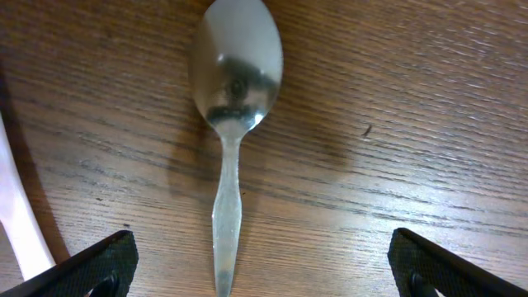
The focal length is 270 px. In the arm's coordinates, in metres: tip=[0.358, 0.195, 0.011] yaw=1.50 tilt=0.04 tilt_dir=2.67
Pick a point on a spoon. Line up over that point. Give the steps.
Spoon: at (235, 67)
Going straight down, the gripper lands at: (262, 208)
Gap right in the picture ~ -0.008 m
Gap up in the picture ~ 0.060 m
Picture right, in the arm's axes = (cos(yaw), sin(yaw)) = (cos(1.50), sin(1.50)) = (0.071, 0.997)
Picture up, in the arm's axes = (-sin(yaw), cos(yaw)) = (-0.997, 0.071)
Move = gap right * picture right + gap up * picture up = -0.008 * (0.071, 0.997) + 0.060 * (-0.997, 0.071) = (-0.060, -0.004) m
Target = tip + move = (0.358, 0.195) + (-0.060, -0.004) = (0.298, 0.191) m
Length of the move = sqrt((-0.060)**2 + (-0.004)**2) = 0.060 m
Lined up already (within 0.02 m)? 0.060 >= 0.02, so no
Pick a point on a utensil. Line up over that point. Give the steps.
Utensil: at (35, 261)
Going straight down, the gripper lands at: (262, 208)
Gap right in the picture ~ -0.100 m
Gap up in the picture ~ -0.024 m
Picture right, in the arm's axes = (cos(yaw), sin(yaw)) = (cos(1.50), sin(1.50)) = (0.071, 0.997)
Picture up, in the arm's axes = (-sin(yaw), cos(yaw)) = (-0.997, 0.071)
Move = gap right * picture right + gap up * picture up = -0.100 * (0.071, 0.997) + (-0.024) * (-0.997, 0.071) = (0.017, -0.101) m
Target = tip + move = (0.358, 0.195) + (0.017, -0.101) = (0.375, 0.094) m
Length of the move = sqrt(0.017**2 + (-0.101)**2) = 0.102 m
Lined up already (within 0.02 m)? 0.102 >= 0.02, so no
